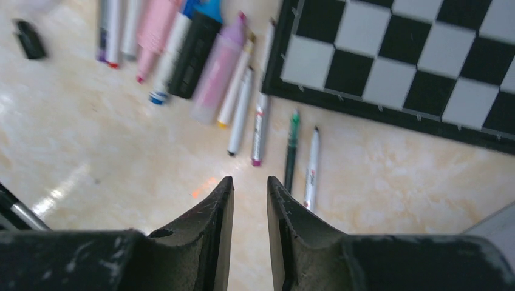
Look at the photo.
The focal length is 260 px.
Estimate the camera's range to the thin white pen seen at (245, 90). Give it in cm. 23.9cm
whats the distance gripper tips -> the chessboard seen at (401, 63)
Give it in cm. 16.8cm
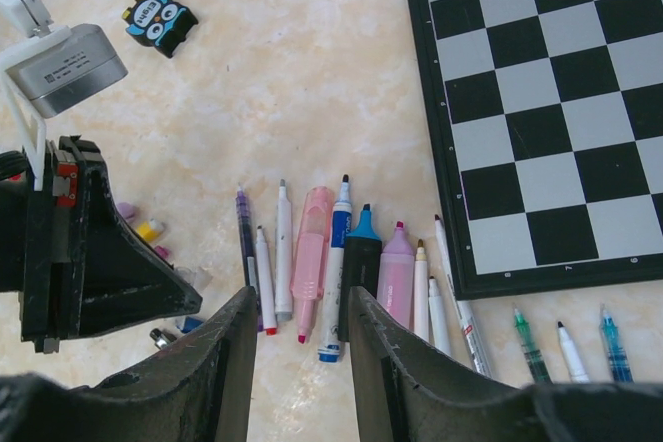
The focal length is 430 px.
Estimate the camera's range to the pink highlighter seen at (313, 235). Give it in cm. 32.4cm
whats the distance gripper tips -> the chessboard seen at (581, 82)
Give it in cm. 26.0cm
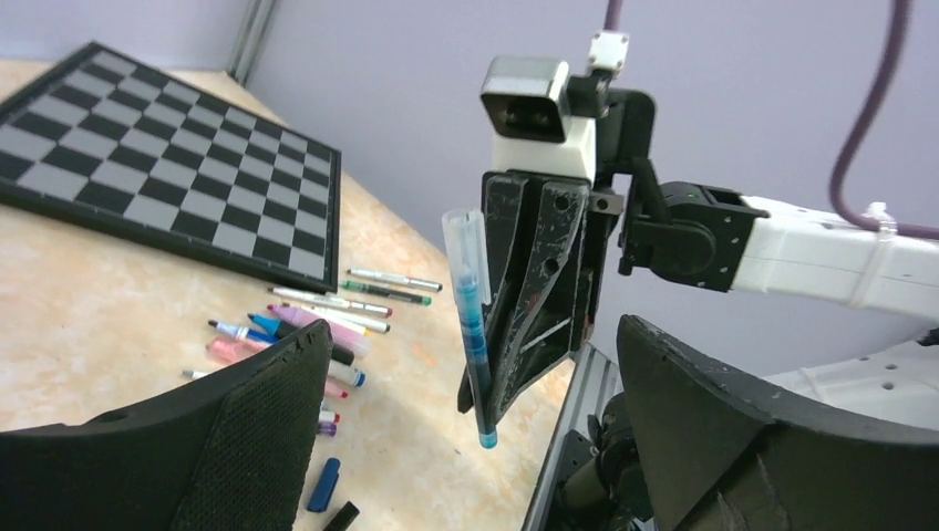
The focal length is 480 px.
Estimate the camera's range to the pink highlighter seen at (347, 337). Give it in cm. 46.4cm
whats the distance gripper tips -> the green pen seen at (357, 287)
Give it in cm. 41.4cm
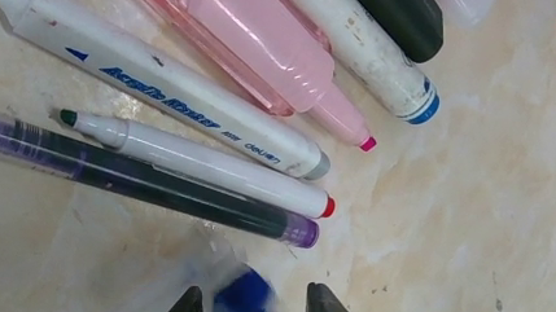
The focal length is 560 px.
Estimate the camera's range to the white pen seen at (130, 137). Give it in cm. 13.8cm
